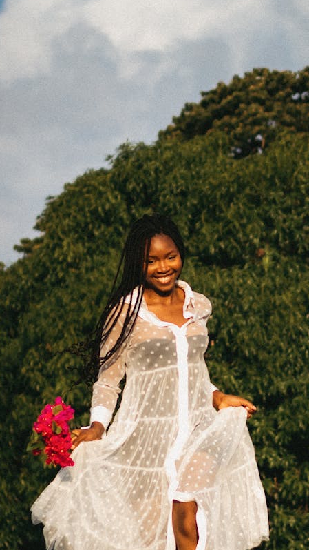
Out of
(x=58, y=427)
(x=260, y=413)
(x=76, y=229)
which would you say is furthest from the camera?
(x=76, y=229)

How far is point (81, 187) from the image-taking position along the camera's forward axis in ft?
44.5

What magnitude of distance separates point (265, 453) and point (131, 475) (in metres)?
5.36

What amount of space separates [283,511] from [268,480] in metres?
0.39

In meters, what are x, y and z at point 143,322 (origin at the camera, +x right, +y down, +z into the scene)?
(-0.06, 0.28, 5.47)

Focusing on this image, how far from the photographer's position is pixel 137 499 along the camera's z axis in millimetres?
5294

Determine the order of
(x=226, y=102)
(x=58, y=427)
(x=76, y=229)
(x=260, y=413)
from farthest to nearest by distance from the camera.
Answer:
(x=226, y=102) > (x=76, y=229) > (x=260, y=413) > (x=58, y=427)

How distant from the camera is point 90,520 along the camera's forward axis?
5.25m

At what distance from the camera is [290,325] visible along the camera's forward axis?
35.0ft

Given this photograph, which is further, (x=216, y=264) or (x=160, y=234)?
(x=216, y=264)

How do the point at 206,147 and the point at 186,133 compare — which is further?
the point at 186,133

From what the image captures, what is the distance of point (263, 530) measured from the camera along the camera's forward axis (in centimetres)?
512

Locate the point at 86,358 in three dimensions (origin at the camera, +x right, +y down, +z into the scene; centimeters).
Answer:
(-43, 52, 589)

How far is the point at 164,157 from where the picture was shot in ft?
43.1

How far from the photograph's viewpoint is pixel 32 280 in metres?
13.5

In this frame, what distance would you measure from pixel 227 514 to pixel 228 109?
21288 millimetres

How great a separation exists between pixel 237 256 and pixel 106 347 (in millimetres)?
6655

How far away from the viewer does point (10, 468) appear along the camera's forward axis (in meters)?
13.0

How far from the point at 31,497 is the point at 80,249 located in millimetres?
3382

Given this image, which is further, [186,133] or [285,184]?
[186,133]

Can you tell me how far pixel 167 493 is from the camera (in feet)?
16.7

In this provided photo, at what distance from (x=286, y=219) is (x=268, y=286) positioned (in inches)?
47.8

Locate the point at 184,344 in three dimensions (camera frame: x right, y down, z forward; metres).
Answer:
(0.17, 0.40, 5.41)
